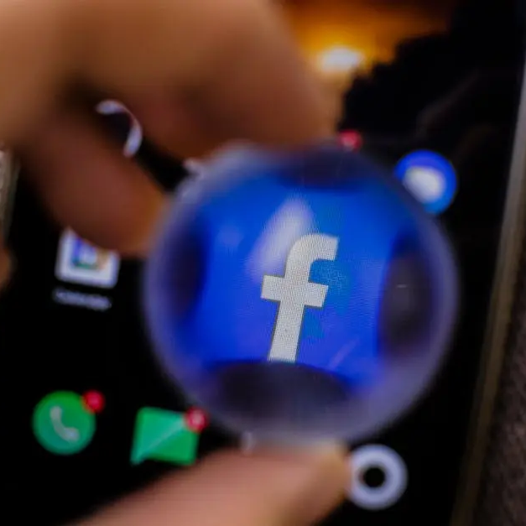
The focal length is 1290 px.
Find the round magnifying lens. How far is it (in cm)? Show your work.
Pixel: (300, 294)
Edges: (154, 252), (449, 340)
Size in pixels = √((449 − 154)² + (340 − 252)²) = 308 px
True size ≈ 3.9 cm
Distance = focal length × true size / size in pixels = 1290 × 3.9 / 308 = 16.3 cm
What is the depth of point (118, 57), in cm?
15.5
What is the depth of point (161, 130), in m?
0.171
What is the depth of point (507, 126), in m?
0.189
